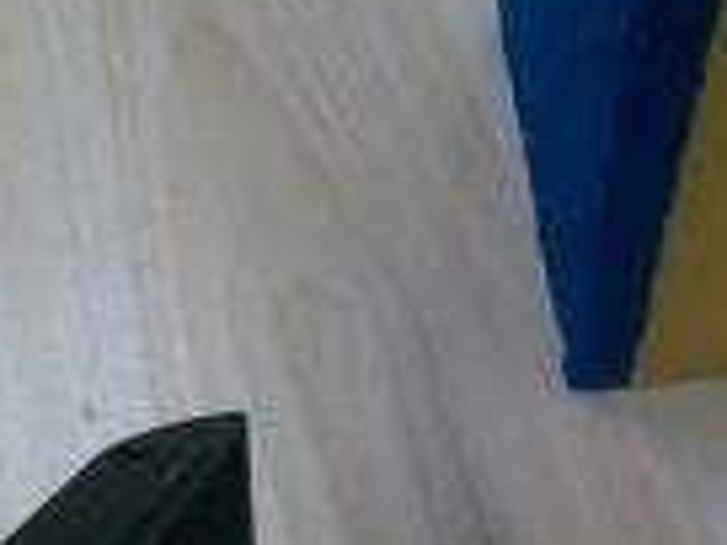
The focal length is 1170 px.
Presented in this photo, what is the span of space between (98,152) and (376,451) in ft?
0.215

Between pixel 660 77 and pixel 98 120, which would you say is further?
pixel 98 120

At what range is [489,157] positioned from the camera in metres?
0.178

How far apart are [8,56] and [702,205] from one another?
0.403 ft

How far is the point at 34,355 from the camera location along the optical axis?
172 mm

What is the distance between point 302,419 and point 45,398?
0.036 metres

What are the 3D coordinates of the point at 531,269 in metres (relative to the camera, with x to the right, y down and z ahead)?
(0.025, 0.000, 0.168)

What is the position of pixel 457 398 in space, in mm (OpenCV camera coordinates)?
(13, 17, 160)

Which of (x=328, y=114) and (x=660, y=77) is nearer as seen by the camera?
(x=660, y=77)

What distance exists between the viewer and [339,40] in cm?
19.2

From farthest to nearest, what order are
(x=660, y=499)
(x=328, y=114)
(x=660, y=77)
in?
(x=328, y=114) > (x=660, y=499) > (x=660, y=77)

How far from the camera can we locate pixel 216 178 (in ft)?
0.597

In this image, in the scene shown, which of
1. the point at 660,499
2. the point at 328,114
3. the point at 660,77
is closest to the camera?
the point at 660,77

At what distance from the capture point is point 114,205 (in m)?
0.182

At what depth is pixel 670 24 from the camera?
96mm

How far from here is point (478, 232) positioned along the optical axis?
0.172 meters

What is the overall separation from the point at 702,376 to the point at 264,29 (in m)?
0.090

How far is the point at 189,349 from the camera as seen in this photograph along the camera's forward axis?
169 millimetres

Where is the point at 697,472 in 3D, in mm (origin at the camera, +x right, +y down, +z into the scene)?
(45, 27, 150)

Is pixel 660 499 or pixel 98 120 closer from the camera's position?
pixel 660 499

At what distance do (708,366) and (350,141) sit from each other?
65 millimetres

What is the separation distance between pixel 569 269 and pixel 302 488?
0.046m

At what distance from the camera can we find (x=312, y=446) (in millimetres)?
160
